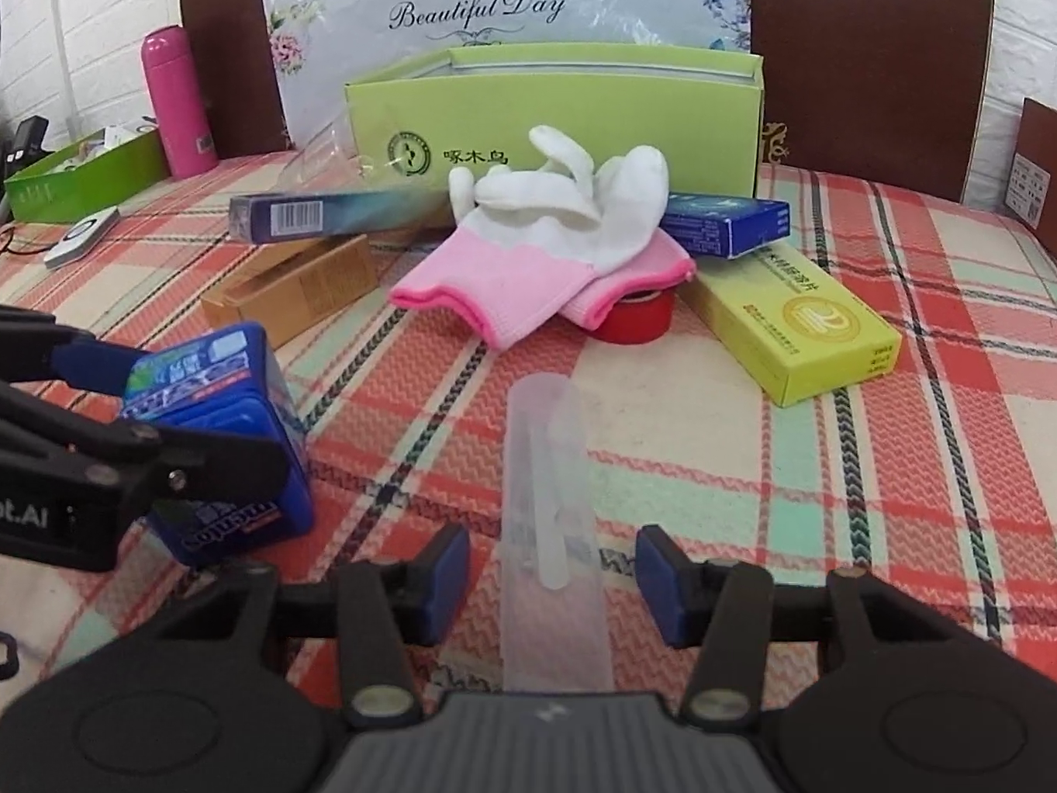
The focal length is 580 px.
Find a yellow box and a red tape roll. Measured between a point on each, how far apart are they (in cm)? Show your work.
Yellow box: pixel (797, 313), depth ≈ 23.0 cm
Red tape roll: pixel (638, 316), depth ≈ 24.4 cm
Gap in the image plane ≈ 6.8 cm
Depth gap = 24.4 - 23.0 = 1.4 cm
Total distance = sqrt(gap in the image plane^2 + depth gap^2) = sqrt(6.8^2 + 1.4^2) = 6.9 cm
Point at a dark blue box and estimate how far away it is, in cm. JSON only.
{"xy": [727, 219], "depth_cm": 23.8}
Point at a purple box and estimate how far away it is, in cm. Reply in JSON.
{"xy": [332, 216], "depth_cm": 26.6}
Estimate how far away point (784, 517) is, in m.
0.175
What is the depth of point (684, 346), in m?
0.248
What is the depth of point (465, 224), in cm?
28.1
